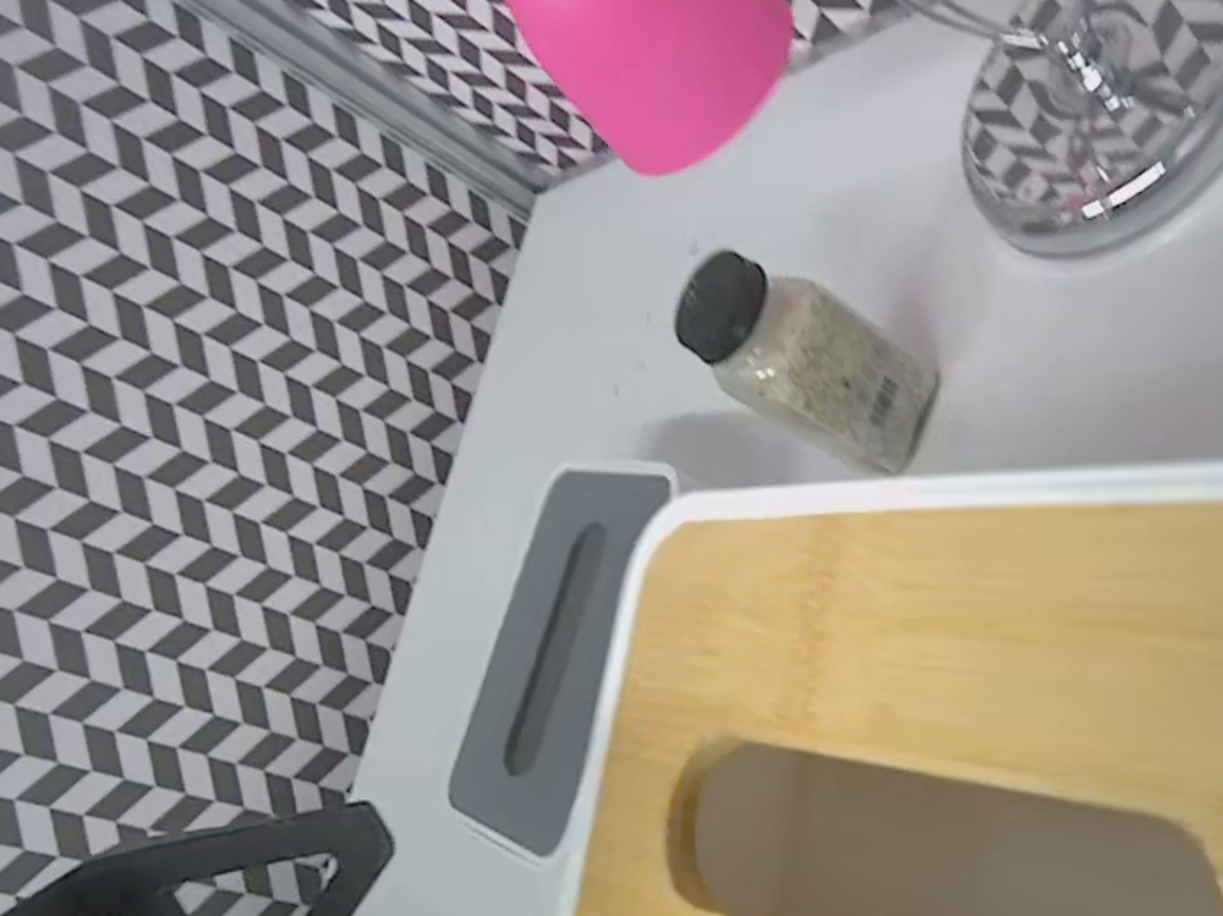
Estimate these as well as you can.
The estimate for the length of the small jar is 11.9 centimetres.
The real-world width of the small jar is close to 5.1 centimetres.
Between the grey-lidded box and the small jar, the one closer to the camera is the small jar.
